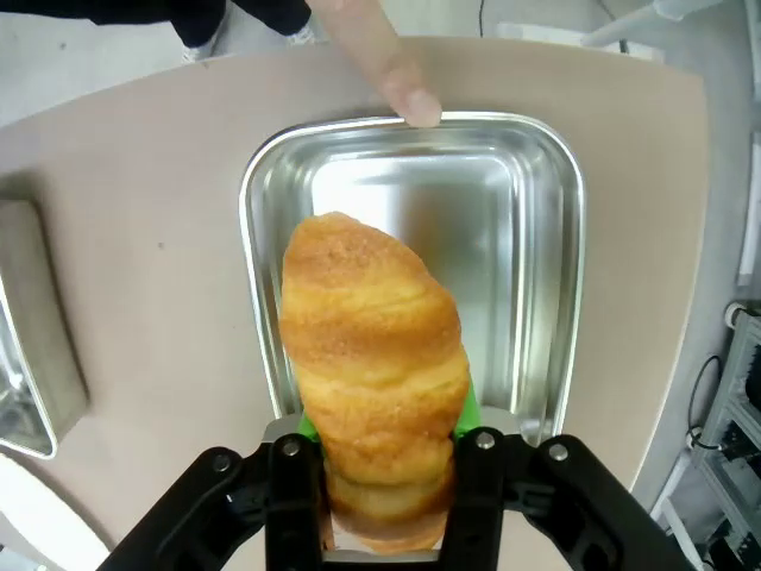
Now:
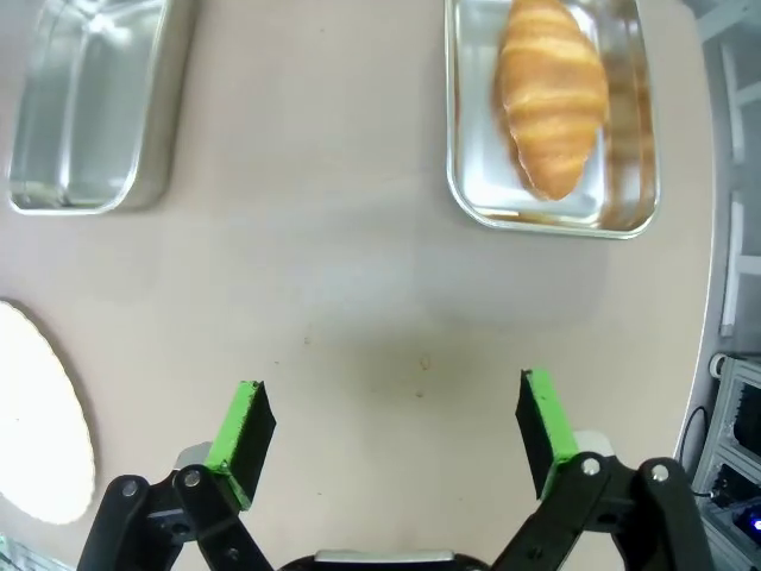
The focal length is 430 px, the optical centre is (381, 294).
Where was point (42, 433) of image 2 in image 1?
[73, 534]
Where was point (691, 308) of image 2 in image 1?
hidden
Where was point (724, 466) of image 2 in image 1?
[732, 422]
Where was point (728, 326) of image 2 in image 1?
[745, 276]
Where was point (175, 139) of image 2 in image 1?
[78, 359]
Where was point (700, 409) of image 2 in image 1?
[715, 358]
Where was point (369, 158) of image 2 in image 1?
[243, 389]
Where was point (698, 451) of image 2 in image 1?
[709, 400]
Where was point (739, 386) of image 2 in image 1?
[751, 344]
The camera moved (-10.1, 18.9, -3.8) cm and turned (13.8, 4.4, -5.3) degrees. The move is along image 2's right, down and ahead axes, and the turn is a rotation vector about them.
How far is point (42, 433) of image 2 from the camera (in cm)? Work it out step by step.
Same point in image 1: (73, 534)
Lens distortion: too large to triangulate
Estimated depth ≈ 28.3 cm
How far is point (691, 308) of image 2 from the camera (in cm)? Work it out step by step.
Same point in image 1: hidden, so can't triangulate
Estimated depth ≈ 26.1 cm
